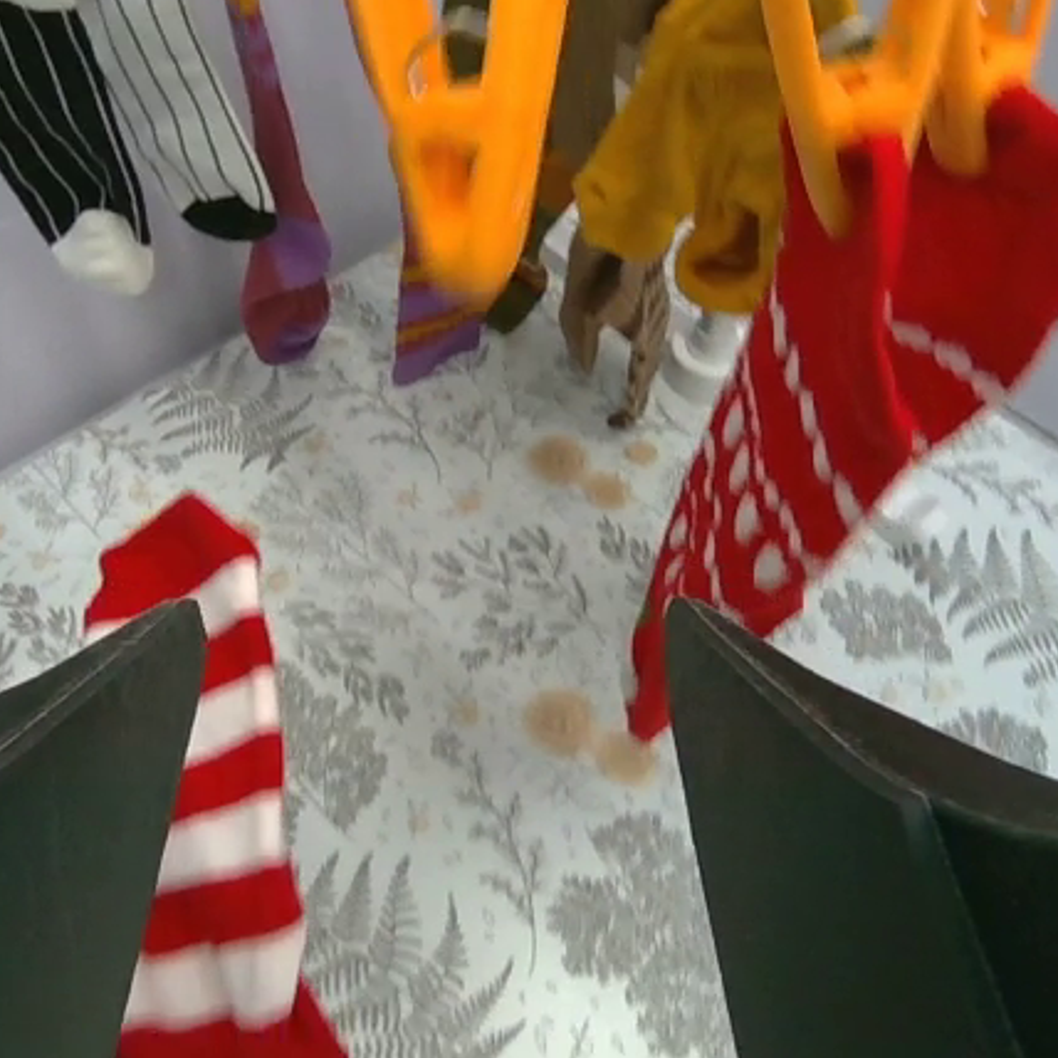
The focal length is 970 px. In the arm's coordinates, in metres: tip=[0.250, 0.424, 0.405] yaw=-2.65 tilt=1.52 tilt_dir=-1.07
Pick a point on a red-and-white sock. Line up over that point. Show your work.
Red-and-white sock: at (221, 1009)
Going straight down, the gripper lands at: (497, 1029)
Gap right in the image ≈ -0.056 m
Gap up in the image ≈ -0.036 m, after correcting for the viewing angle (in raw pixels, the point is above the landing spot)
Image right, in the arm's axes = (cos(yaw), sin(yaw)) = (cos(-2.65), sin(-2.65)) = (-0.882, -0.472)
Image up, in the arm's axes = (-sin(yaw), cos(yaw)) = (0.472, -0.882)
Move = gap right × image right + gap up × image up = -0.056 × (-0.882, -0.472) + (-0.036) × (0.472, -0.882) = (0.032, 0.058) m
New position = tip + move = (0.250, 0.424) + (0.032, 0.058) = (0.282, 0.482) m
Length of the move = √(0.032² + 0.058²) = 0.066 m
Already lined up (within 0.02 m)? 0.066 ≥ 0.02, so no
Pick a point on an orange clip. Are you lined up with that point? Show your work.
Orange clip: at (846, 100)
Going straight down, the gripper lands at: (497, 1029)
Gap right in the image ≈ 0.072 m
Gap up in the image ≈ 0.078 m
Image right, in the arm's axes = (cos(yaw), sin(yaw)) = (cos(-2.65), sin(-2.65)) = (-0.882, -0.472)
Image up, in the arm's axes = (-sin(yaw), cos(yaw)) = (0.472, -0.882)
Move = gap right × image right + gap up × image up = 0.072 × (-0.882, -0.472) + 0.078 × (0.472, -0.882) = (-0.027, -0.103) m
New position = tip + move = (0.250, 0.424) + (-0.027, -0.103) = (0.223, 0.321) m
Length of the move = √((-0.027)² + (-0.103)²) = 0.106 m
Lined up (within 0.02 m)? 0.106 ≥ 0.02, so no
